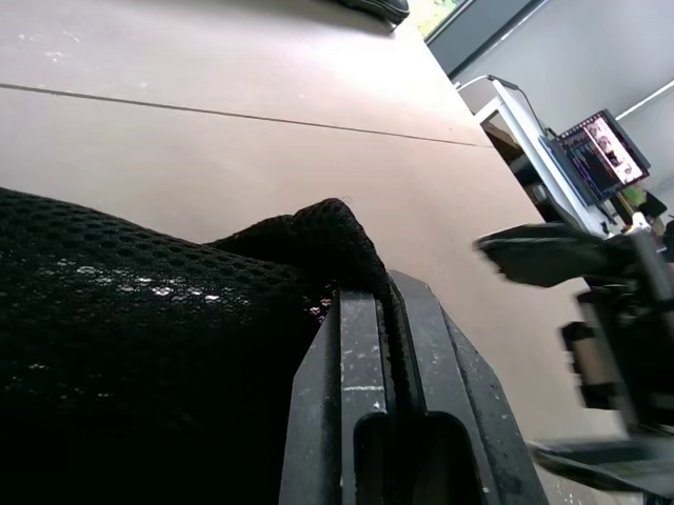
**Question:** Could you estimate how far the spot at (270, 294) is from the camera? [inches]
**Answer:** 3.7 in

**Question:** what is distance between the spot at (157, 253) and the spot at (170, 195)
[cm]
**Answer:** 8.8 cm

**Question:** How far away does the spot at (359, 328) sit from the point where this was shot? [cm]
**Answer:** 6.8 cm

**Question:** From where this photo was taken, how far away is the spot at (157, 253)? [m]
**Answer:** 0.097 m

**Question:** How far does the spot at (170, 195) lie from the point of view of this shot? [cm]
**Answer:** 17.6 cm

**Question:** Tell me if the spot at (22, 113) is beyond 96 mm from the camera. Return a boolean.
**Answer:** true

